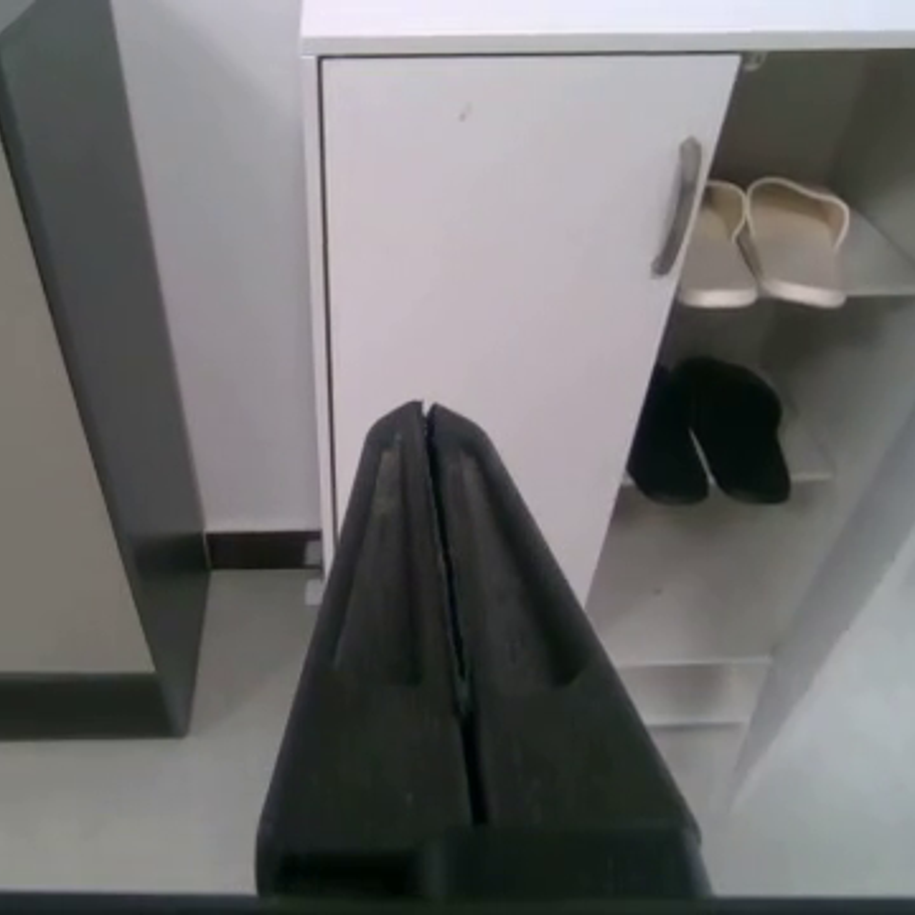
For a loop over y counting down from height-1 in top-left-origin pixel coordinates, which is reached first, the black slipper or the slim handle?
the black slipper
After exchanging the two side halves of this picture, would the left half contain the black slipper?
yes
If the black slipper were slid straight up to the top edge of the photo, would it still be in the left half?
no
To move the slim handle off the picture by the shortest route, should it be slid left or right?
right
